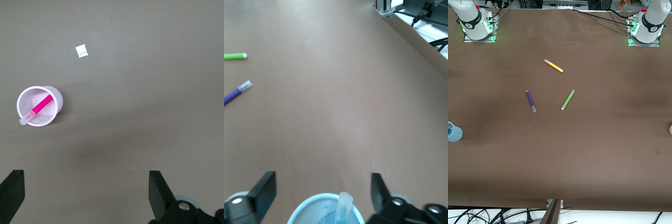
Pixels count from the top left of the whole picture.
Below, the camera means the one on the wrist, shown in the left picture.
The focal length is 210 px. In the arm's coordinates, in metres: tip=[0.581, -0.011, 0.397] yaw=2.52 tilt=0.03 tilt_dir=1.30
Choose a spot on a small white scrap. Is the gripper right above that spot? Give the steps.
Small white scrap: at (82, 51)
Where the gripper would land: (95, 101)
Error right in the picture ≈ -0.032 m
Error up in the picture ≈ 0.131 m
Picture right, in the arm's axes = (cos(yaw), sin(yaw)) = (cos(2.52), sin(2.52)) = (-0.813, 0.582)
Picture up, in the arm's axes = (-sin(yaw), cos(yaw)) = (-0.582, -0.813)
Move = error right × picture right + error up × picture up = -0.032 × (-0.813, 0.582) + 0.131 × (-0.582, -0.813) = (-0.050, -0.125) m
Goal = tip + move = (0.581, -0.011) + (-0.050, -0.125) = (0.531, -0.136) m
Length of the move = √((-0.050)² + (-0.125)²) = 0.135 m
Lined up (within 0.02 m)? 0.135 ≥ 0.02, so no
